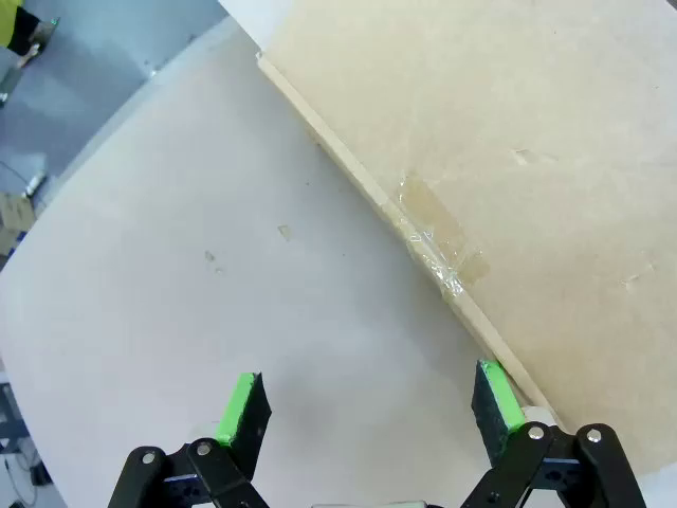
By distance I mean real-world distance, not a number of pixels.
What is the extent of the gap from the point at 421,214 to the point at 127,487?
0.129 meters

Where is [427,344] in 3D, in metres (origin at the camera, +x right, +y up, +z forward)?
(0.056, -0.053, 0.231)

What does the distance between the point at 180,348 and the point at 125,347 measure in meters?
0.057

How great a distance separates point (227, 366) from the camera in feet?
0.835

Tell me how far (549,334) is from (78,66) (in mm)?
2043

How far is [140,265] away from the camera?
0.279 m

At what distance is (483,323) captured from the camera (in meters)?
0.133

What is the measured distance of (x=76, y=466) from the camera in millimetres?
274

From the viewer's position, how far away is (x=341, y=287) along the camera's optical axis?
9.69 inches

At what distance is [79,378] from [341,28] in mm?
342

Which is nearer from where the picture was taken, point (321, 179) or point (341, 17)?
point (341, 17)

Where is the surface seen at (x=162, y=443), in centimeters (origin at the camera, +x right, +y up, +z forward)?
(-13.9, -14.6, 25.8)

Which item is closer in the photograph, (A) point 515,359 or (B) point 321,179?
(A) point 515,359

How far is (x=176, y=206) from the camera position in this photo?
0.278 meters

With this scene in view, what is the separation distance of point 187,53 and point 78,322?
1.460 metres

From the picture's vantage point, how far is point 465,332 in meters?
0.228

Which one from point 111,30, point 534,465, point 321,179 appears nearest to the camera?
point 534,465

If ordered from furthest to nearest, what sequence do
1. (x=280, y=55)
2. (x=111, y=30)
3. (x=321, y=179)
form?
(x=111, y=30)
(x=321, y=179)
(x=280, y=55)

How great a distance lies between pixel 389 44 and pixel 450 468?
9.49 inches

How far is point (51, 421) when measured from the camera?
28.5 cm

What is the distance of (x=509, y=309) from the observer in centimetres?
12.7

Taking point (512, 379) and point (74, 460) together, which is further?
point (74, 460)

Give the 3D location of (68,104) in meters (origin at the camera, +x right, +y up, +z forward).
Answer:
(-1.294, 0.744, 1.408)
